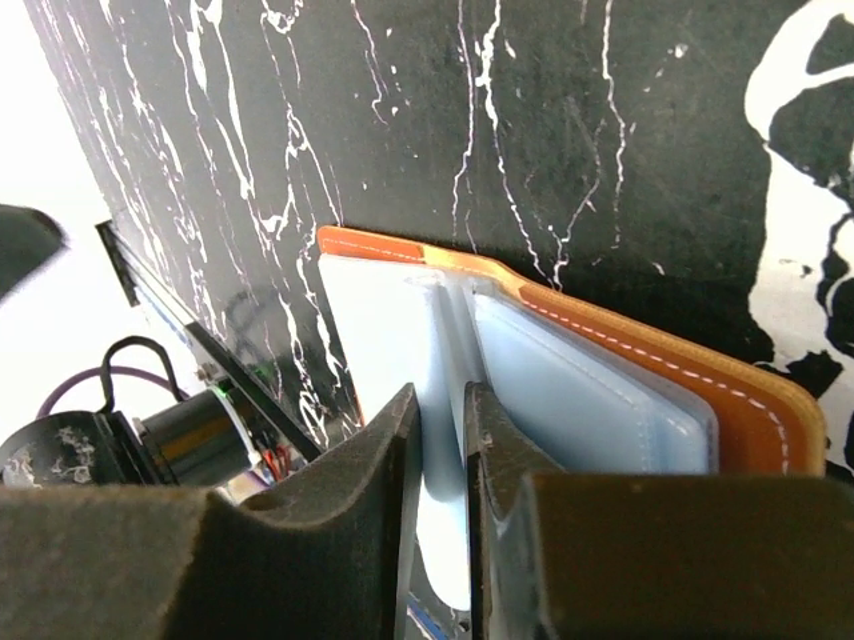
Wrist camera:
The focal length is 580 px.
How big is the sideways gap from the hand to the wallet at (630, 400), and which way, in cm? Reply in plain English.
Seen from the wrist camera, the wallet at (630, 400) is offset from the fingertips by 3.3 cm to the right.

